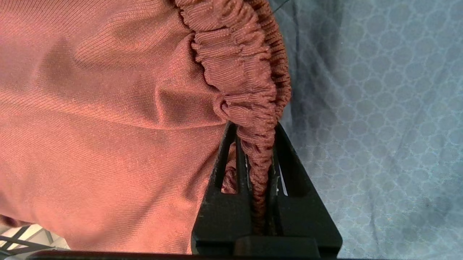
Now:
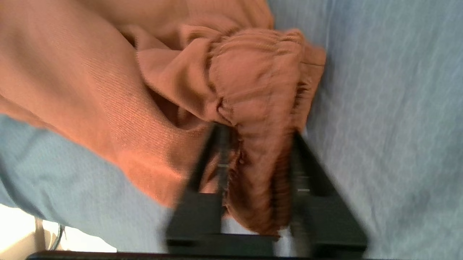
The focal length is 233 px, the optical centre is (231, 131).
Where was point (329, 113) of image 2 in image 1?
[328, 93]
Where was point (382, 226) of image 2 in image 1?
[381, 234]
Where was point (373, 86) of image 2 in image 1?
[398, 53]
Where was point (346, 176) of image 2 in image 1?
[344, 177]
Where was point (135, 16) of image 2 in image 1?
out of view
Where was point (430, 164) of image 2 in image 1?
[460, 166]
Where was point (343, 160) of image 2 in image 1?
[341, 157]
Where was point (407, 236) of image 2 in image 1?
[411, 247]
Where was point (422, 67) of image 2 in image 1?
out of view
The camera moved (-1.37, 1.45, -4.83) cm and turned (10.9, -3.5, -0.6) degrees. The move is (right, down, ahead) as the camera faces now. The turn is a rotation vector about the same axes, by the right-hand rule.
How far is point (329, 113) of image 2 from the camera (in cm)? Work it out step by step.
Same point in image 1: (328, 93)
Lens distortion: small
With the camera's turn undone = (328, 93) rotated by (-10.9, 3.5, 0.6) degrees = (344, 138)
Shift in y = 138 − 113 = 25 px
Pixels from centre = 138 − 131 = 7 px
Depth = (focal length × move down − pixels from centre × move ahead) ÷ shift = (233 × 1.45 − 7 × (-4.83)) ÷ 25 = (337.85 − (-33.81)) ÷ 25 = 371.66 ÷ 25 = 14.9 cm
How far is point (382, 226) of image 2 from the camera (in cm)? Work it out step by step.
Same point in image 1: (381, 234)
Lens distortion: small
With the camera's turn undone = (381, 234) rotated by (-10.9, 3.5, 0.6) degrees = (420, 301)
Shift in y = 301 − 226 = 75 px
Pixels from centre = 301 − 131 = 170 px
Depth = (focal length × move down − pixels from centre × move ahead) ÷ shift = (233 × 1.45 − 170 × (-4.83)) ÷ 75 = (337.85 − (-821.1)) ÷ 75 = 1158.95 ÷ 75 = 15.5 cm
